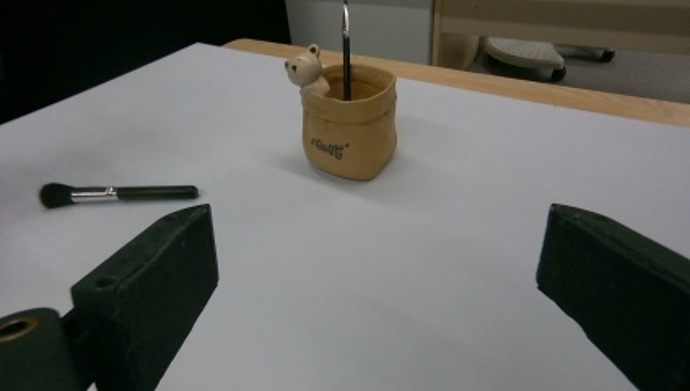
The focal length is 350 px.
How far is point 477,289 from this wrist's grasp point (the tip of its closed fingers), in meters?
0.14

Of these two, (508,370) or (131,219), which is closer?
(508,370)

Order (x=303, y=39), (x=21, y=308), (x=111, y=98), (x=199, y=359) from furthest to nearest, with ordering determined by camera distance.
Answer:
(x=303, y=39) → (x=111, y=98) → (x=21, y=308) → (x=199, y=359)

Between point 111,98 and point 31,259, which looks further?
point 111,98

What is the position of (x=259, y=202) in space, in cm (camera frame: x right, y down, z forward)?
(-7.1, 0.5, 30.0)

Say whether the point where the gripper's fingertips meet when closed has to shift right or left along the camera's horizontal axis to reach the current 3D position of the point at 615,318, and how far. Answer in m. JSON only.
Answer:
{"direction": "right", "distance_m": 0.047}

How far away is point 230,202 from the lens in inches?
11.95

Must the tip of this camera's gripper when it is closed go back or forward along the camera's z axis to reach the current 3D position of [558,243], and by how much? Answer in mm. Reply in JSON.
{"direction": "back", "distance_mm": 26}

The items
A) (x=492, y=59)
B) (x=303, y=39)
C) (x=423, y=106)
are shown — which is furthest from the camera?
(x=492, y=59)

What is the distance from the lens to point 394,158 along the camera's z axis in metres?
0.33

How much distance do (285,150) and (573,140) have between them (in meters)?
0.27

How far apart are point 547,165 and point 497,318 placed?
16.2 cm

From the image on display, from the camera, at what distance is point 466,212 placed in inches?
10.55

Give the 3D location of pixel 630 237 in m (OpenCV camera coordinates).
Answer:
(0.061, 0.009, 0.074)

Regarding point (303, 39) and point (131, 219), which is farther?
point (303, 39)

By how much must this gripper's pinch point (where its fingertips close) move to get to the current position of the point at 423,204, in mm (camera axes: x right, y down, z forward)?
(55, -2, 167)

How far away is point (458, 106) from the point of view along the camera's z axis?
1.272 feet

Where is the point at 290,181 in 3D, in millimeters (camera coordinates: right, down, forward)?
(-47, -13, 317)

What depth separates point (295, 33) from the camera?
1713mm

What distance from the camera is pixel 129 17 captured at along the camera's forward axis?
1.06 m

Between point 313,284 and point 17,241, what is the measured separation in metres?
0.26

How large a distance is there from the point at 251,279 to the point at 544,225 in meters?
0.21

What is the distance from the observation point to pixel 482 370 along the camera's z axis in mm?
183

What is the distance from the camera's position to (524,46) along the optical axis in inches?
66.89

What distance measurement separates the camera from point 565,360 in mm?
183

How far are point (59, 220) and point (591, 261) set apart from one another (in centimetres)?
38.2

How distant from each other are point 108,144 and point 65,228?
0.14m
